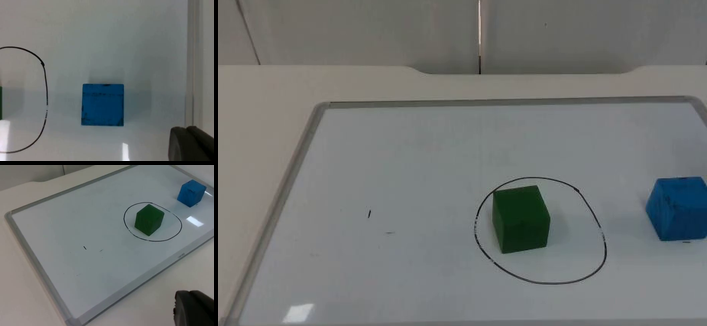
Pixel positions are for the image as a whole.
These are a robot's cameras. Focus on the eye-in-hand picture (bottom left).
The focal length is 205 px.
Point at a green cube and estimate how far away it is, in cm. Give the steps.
Location: (149, 219)
Endpoints: (141, 231), (156, 208)
Size in the image = √((156 − 141)² + (231 − 208)²) = 27 px
Real size ≈ 6.6 cm
Depth = focal length × real size / size in the image = 205 × 6.6 / 27 = 50.1 cm
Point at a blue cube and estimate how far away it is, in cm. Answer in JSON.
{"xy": [190, 192], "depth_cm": 56.7}
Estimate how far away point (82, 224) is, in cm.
54.7
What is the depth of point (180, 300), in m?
0.11
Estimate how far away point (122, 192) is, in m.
0.64
